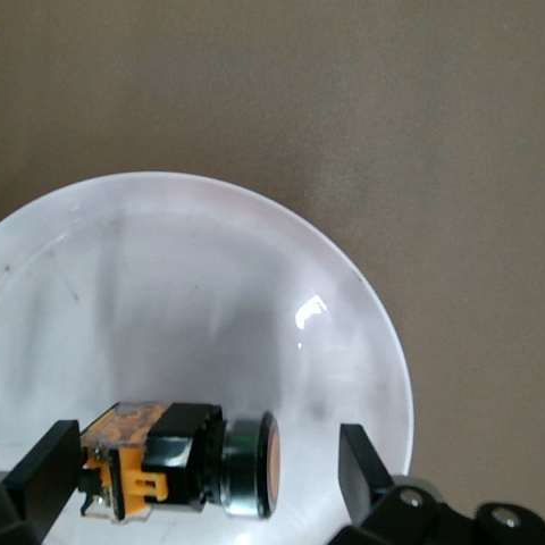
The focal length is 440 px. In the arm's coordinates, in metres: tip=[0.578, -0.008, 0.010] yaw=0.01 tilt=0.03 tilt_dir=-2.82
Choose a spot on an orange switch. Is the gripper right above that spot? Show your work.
Orange switch: pixel (185, 460)
Where the gripper would land: (214, 434)
Error right in the image ≈ -0.007 m
Error up in the image ≈ 0.003 m
Image right, in the arm's axes = (cos(yaw), sin(yaw)) = (cos(0.01), sin(0.01)) = (1.000, 0.010)
Image up, in the arm's axes = (-sin(yaw), cos(yaw)) = (-0.010, 1.000)
Move = error right · image right + error up · image up = -0.007 · (1.000, 0.010) + 0.003 · (-0.010, 1.000) = (-0.007, 0.003) m
Target = tip + move = (0.578, -0.008) + (-0.007, 0.003) = (0.571, -0.005) m
Distance to move = √((-0.007)² + 0.003²) = 0.008 m
Lined up (within 0.02 m)? 0.008 < 0.02, so yes
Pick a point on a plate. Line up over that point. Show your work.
Plate: pixel (162, 295)
Where the gripper would land: (214, 434)
Error right in the image ≈ -0.020 m
Error up in the image ≈ 0.050 m
Image right, in the arm's axes = (cos(yaw), sin(yaw)) = (cos(0.01), sin(0.01)) = (1.000, 0.010)
Image up, in the arm's axes = (-sin(yaw), cos(yaw)) = (-0.010, 1.000)
Move = error right · image right + error up · image up = -0.020 · (1.000, 0.010) + 0.050 · (-0.010, 1.000) = (-0.021, 0.050) m
Target = tip + move = (0.578, -0.008) + (-0.021, 0.050) = (0.557, 0.042) m
Distance to move = √((-0.021)² + 0.050²) = 0.054 m
Already lined up (within 0.02 m)? 0.054 ≥ 0.02, so no
